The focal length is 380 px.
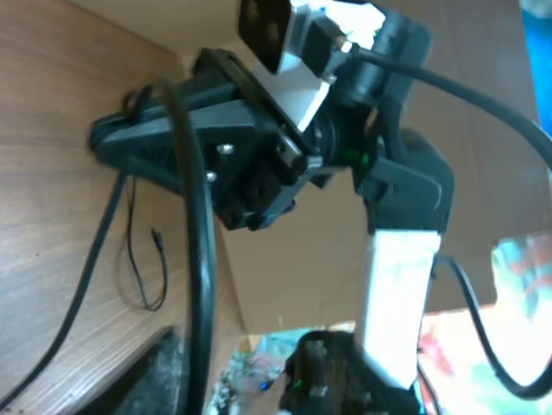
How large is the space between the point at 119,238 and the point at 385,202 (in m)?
0.485

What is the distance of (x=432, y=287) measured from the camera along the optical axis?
968 mm

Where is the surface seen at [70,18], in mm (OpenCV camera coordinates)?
(-335, -307, 602)

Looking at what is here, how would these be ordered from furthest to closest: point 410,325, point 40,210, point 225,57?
1. point 40,210
2. point 410,325
3. point 225,57

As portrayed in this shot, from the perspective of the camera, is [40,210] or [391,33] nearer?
[391,33]

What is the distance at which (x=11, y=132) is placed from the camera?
1.500 feet

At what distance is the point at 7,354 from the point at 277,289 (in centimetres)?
72.0

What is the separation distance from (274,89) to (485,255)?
908 millimetres

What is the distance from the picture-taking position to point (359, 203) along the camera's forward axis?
3.203ft

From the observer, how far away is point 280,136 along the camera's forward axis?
208mm

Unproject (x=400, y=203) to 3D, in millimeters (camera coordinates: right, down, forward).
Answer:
(90, -3, 280)

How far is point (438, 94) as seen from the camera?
907 millimetres

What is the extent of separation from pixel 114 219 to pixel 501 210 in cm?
85.5

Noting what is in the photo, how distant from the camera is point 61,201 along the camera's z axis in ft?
1.693

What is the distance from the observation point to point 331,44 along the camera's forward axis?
0.584 feet

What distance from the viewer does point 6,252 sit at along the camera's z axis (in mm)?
423

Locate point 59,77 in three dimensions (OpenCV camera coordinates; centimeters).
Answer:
(-32.5, -19.5, 55.5)

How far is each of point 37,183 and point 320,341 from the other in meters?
0.411

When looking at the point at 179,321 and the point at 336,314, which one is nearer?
the point at 179,321

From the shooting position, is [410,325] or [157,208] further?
[157,208]

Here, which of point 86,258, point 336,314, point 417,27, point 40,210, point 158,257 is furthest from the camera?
point 336,314

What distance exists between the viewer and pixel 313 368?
1.336 feet

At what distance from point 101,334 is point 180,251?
0.285 meters
